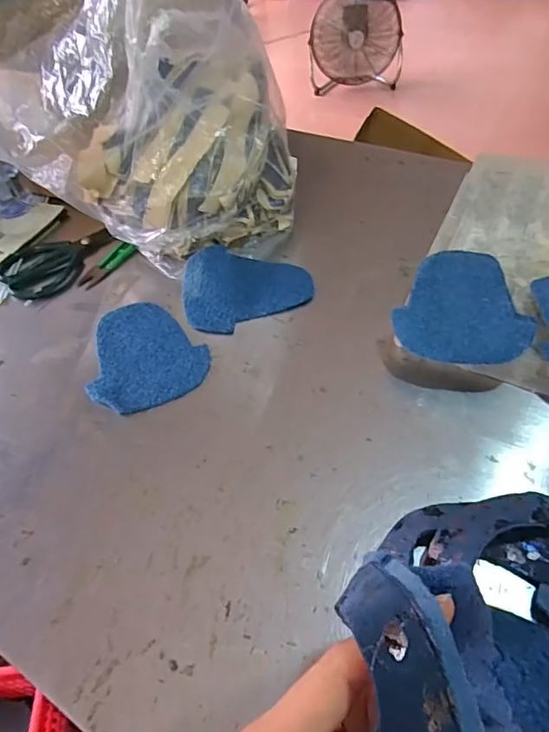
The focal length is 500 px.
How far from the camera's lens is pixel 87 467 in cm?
47.7

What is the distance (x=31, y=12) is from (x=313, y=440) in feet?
1.909

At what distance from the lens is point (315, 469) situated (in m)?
0.455

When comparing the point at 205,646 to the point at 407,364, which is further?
the point at 407,364

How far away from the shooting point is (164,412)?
0.513 meters

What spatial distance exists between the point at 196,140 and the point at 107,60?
132 millimetres

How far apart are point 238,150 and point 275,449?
38.2 cm

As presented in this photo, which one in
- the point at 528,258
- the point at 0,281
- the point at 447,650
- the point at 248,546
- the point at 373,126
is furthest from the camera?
the point at 373,126

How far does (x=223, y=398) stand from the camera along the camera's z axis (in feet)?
1.694

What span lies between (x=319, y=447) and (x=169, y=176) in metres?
0.357

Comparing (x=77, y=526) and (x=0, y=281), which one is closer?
(x=77, y=526)

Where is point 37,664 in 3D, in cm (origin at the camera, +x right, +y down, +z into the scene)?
(-17.5, 22.1, 37.2)

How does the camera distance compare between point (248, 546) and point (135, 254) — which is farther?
point (135, 254)

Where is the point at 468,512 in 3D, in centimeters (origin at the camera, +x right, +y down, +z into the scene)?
(15.1, 11.4, 39.2)

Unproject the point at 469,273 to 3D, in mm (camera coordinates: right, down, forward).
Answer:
(211, -100, 545)

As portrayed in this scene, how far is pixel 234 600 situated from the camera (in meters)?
0.384

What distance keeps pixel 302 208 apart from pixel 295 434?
0.409 meters

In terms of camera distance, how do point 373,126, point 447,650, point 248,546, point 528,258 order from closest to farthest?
point 447,650
point 248,546
point 528,258
point 373,126

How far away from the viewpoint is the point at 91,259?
70.8cm

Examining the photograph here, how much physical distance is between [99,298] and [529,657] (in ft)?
1.869

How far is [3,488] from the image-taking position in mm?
470

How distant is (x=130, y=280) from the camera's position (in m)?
0.661

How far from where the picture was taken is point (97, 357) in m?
0.566
